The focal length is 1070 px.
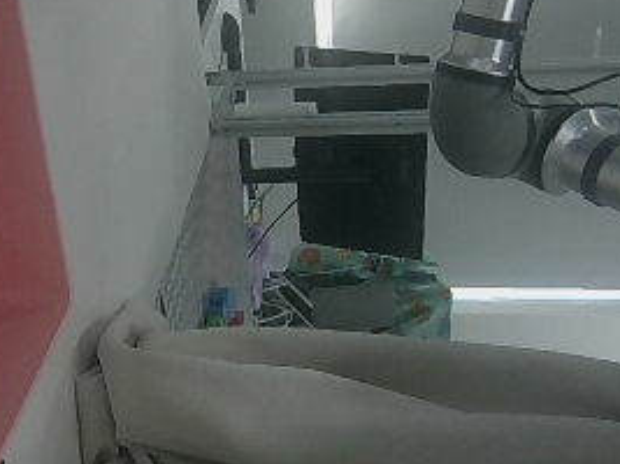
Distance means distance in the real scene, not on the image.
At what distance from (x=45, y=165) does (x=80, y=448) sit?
1.598ft

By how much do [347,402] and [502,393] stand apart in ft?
0.563

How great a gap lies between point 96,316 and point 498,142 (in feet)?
1.767

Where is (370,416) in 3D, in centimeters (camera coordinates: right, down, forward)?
(5.8, 18.0, 105.4)

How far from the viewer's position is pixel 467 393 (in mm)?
1124

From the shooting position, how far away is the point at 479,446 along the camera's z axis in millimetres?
1052

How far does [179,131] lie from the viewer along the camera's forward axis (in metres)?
1.589

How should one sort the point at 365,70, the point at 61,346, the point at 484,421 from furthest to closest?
the point at 365,70, the point at 484,421, the point at 61,346

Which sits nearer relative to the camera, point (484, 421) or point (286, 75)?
point (484, 421)

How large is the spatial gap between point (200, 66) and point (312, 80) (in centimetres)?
36.9

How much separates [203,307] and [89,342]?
26.98 inches

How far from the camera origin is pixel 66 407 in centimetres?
101.6

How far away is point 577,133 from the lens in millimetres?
1340

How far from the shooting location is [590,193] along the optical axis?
1.343 meters

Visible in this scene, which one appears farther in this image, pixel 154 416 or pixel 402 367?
pixel 402 367

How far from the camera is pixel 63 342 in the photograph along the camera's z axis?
1.011m

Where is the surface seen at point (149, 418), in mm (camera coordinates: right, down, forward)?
(-156, 183, 1031)

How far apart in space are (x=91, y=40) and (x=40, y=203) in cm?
49.3

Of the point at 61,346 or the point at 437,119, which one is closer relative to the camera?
the point at 61,346

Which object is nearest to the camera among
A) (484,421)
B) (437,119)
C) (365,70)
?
(484,421)

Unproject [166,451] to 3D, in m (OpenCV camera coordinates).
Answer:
(-0.144, 0.220, 1.059)

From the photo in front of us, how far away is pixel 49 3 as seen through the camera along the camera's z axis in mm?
983

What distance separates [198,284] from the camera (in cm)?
172.8
